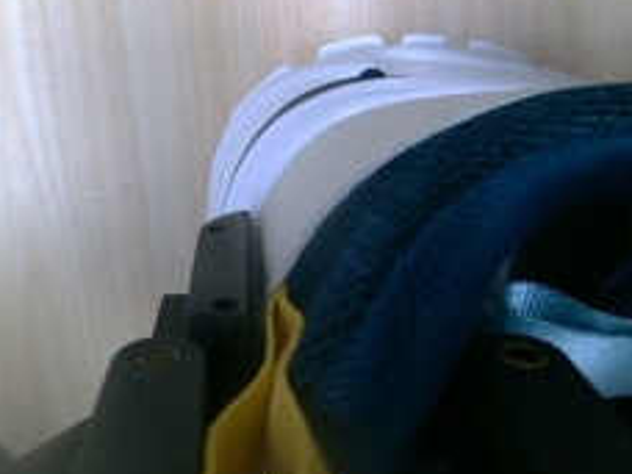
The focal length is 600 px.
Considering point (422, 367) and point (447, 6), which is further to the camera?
point (447, 6)

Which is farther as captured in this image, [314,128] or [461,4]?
[461,4]

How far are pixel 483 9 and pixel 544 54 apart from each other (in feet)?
0.066

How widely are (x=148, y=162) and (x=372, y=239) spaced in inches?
4.59

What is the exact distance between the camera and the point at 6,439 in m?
0.201

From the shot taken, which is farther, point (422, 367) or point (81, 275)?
point (81, 275)

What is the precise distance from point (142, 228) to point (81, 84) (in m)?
0.046

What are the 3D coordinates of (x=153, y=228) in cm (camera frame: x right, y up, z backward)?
(-5.0, 0.3, -18.0)

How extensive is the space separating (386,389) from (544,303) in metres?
0.033

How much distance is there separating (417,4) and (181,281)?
0.343 ft

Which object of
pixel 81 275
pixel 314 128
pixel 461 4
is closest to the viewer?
pixel 314 128

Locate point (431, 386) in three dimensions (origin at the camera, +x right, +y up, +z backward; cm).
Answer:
(1.3, -1.8, -7.3)

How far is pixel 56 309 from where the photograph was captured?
7.37 inches

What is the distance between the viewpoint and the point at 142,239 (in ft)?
0.594

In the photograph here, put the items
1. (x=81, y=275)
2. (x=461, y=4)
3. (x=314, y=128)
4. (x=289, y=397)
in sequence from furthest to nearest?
(x=81, y=275)
(x=461, y=4)
(x=314, y=128)
(x=289, y=397)

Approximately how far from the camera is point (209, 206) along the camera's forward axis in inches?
6.88

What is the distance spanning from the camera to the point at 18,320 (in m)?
0.188

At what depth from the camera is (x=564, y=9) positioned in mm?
163

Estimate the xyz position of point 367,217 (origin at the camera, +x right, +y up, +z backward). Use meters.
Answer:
(0.006, 0.002, -0.077)

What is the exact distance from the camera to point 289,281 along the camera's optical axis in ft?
0.285

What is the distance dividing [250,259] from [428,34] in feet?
0.322

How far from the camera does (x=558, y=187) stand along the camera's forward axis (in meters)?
0.072

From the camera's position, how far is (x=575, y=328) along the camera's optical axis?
3.64 inches
